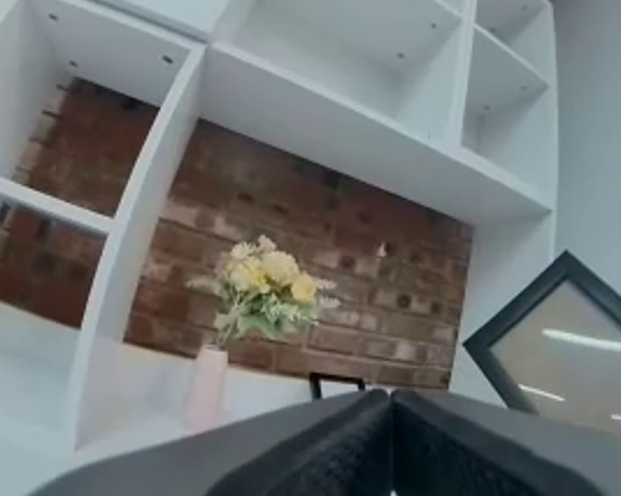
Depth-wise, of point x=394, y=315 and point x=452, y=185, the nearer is point x=452, y=185.
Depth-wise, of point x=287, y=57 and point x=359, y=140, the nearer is point x=359, y=140.
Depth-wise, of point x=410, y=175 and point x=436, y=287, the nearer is point x=410, y=175.
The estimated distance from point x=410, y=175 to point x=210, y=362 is 46.7cm.
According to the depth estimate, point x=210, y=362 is 50.6cm from the camera.
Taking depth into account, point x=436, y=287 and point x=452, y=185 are 32.8cm apart.
